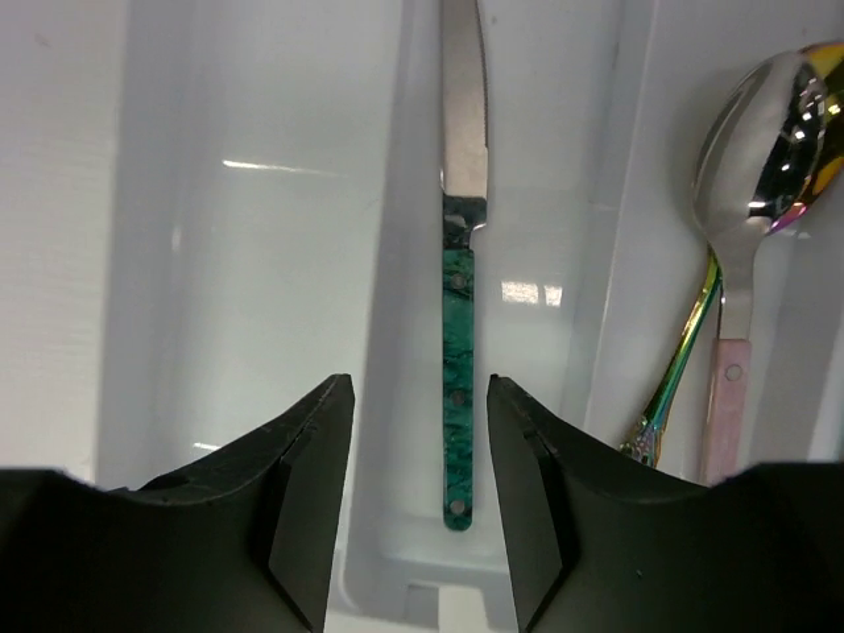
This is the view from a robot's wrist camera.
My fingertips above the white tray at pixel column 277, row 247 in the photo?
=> no
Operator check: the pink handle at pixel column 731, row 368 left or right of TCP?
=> right
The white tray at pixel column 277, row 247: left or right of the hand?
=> left
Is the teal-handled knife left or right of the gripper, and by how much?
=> right by 1.7 cm
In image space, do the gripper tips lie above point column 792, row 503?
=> yes
